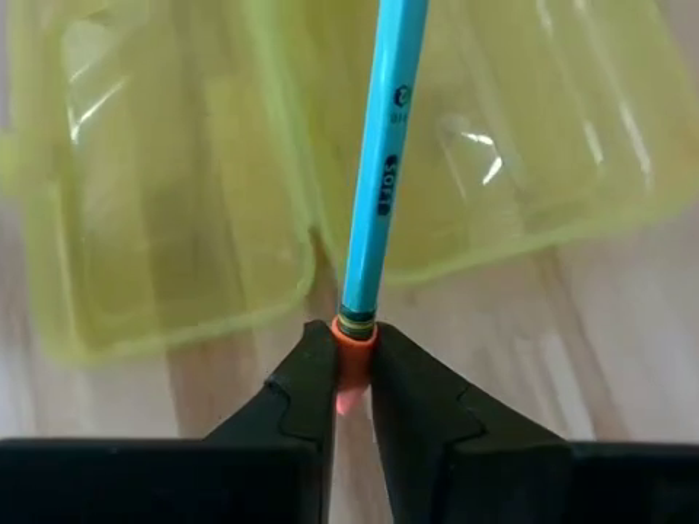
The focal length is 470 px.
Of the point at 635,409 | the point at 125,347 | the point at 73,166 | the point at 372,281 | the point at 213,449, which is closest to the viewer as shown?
the point at 213,449

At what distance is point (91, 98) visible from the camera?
251 mm

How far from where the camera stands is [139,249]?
0.231m

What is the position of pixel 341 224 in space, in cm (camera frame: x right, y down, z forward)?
(-0.4, -1.7, 22.2)

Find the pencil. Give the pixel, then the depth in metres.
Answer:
(380, 162), 0.079 metres

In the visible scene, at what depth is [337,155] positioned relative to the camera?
0.230 meters

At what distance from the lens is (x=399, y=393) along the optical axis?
81 mm

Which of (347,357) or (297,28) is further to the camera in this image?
(297,28)

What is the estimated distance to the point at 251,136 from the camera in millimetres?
237

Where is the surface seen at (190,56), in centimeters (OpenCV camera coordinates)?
(-8.7, -11.2, 25.0)

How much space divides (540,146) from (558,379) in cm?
10.4

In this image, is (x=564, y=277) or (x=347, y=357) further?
(x=564, y=277)

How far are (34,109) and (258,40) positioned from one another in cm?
13.4

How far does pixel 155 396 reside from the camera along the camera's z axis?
8.49 inches

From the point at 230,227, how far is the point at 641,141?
0.192 meters

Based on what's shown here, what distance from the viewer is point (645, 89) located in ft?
0.730

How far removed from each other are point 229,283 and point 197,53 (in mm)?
129

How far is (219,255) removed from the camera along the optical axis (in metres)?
0.226
